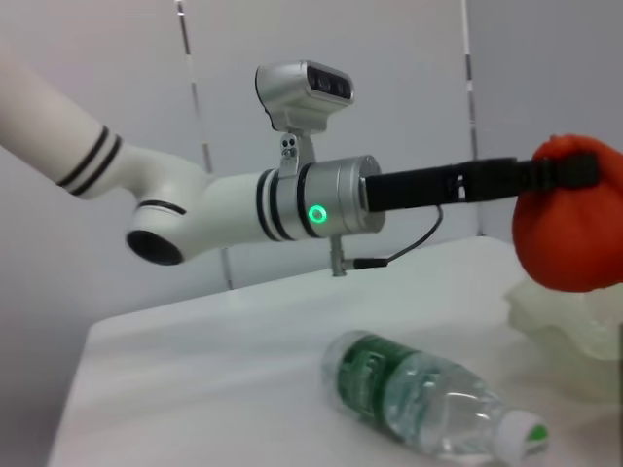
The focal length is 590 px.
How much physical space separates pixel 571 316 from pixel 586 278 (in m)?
0.177

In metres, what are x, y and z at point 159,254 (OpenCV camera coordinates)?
(-0.136, 0.017, 0.505)

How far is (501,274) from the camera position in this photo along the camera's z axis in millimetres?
747

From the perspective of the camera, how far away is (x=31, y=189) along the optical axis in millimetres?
786

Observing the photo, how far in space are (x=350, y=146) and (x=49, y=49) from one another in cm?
42.9

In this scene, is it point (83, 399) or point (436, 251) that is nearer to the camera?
point (83, 399)

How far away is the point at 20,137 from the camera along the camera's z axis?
451 millimetres

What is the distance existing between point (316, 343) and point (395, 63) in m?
0.470

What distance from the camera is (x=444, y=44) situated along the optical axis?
893 millimetres

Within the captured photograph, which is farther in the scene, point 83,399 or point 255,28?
point 255,28

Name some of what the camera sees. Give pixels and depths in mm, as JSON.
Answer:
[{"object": "plate", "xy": [569, 335], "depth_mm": 494}, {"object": "orange", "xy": [569, 233], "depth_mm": 355}]

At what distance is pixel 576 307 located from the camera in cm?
52.1

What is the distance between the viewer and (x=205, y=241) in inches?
19.67

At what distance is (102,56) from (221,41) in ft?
0.520

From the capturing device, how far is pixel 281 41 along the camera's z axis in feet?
2.754

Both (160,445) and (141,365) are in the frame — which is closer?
(160,445)

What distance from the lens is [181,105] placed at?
824 mm

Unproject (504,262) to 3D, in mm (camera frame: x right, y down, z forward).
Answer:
(251, 37, 796)
